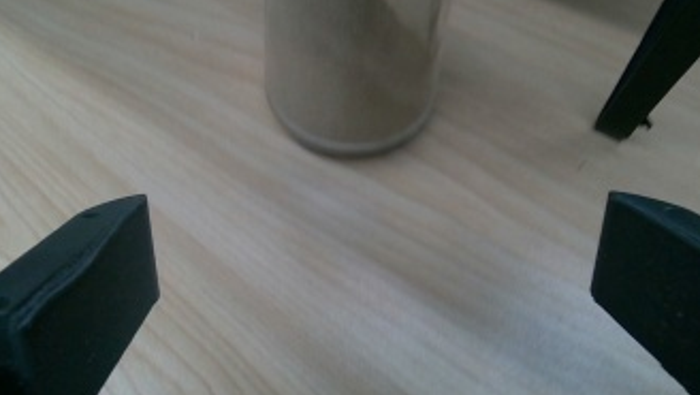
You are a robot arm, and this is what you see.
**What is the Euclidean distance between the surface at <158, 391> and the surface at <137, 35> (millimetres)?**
151 millimetres

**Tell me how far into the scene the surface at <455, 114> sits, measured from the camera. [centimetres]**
18.8 centimetres

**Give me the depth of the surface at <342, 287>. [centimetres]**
14.2 centimetres

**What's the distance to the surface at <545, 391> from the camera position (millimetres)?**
131 millimetres

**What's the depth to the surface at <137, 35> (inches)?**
7.8 inches

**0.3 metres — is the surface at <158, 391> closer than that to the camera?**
yes

